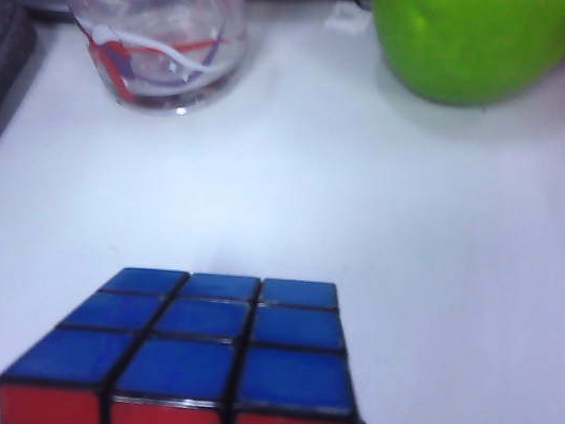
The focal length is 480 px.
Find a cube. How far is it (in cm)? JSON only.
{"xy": [168, 398], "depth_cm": 7.2}
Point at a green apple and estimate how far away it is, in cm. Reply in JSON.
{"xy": [466, 37], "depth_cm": 16.8}
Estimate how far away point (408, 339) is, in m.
0.153
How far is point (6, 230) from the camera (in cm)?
19.6
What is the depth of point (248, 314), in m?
0.103
